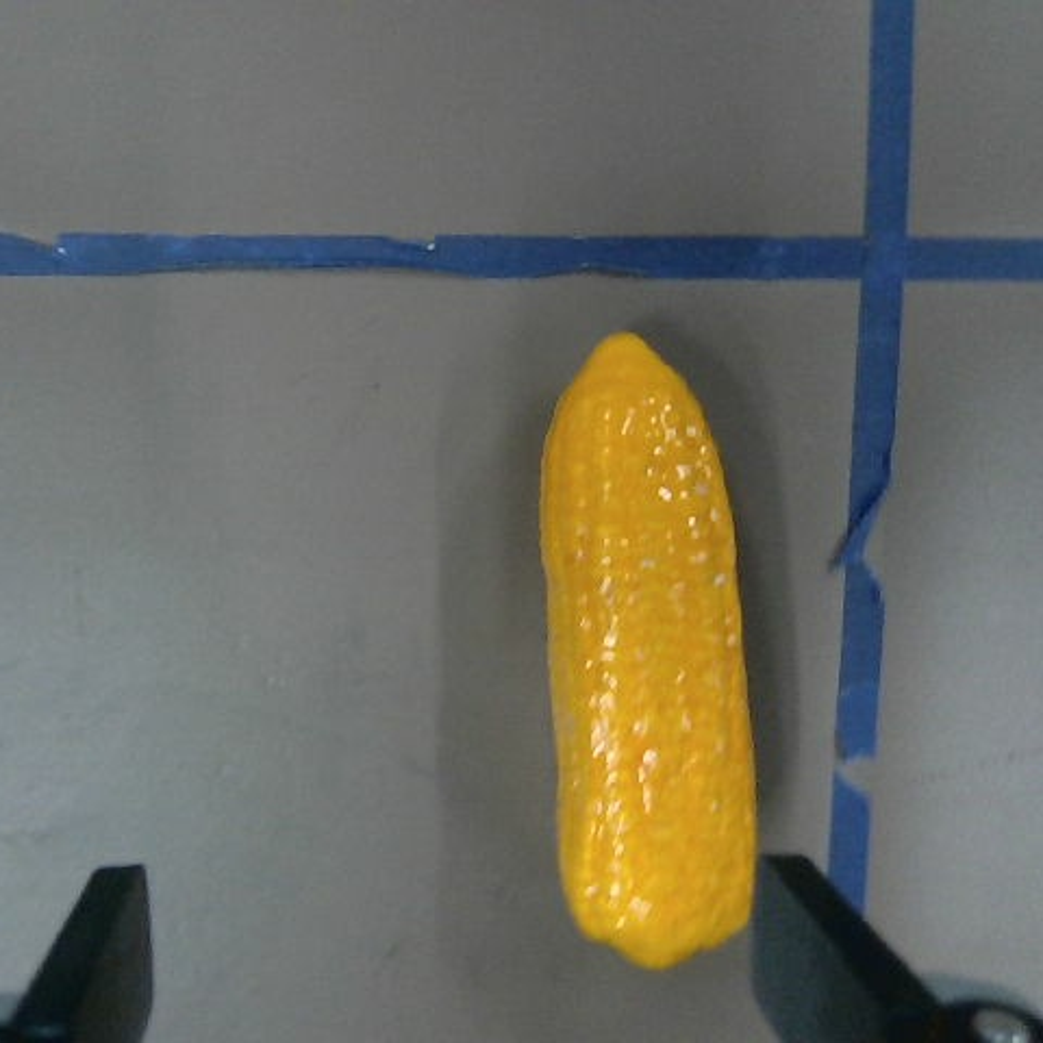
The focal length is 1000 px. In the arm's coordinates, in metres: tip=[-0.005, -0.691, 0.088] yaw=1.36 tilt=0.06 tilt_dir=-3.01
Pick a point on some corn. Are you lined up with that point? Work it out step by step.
Corn: at (652, 726)
Spot straight below the gripper: (427, 745)
Error right in the image ≈ 0.045 m
Error up in the image ≈ 0.015 m
Image right, in the arm's axes = (cos(yaw), sin(yaw)) = (cos(1.36), sin(1.36)) = (0.209, 0.978)
Image up, in the arm's axes = (-sin(yaw), cos(yaw)) = (-0.978, 0.209)
Move = error right * image right + error up * image up = 0.045 * (0.209, 0.978) + 0.015 * (-0.978, 0.209) = (-0.005, 0.047) m
New position = tip + move = (-0.005, -0.691) + (-0.005, 0.047) = (-0.010, -0.644) m
Length of the move = sqrt((-0.005)^2 + 0.047^2) = 0.047 m
Lined up (within 0.02 m)? 0.047 >= 0.02, so no
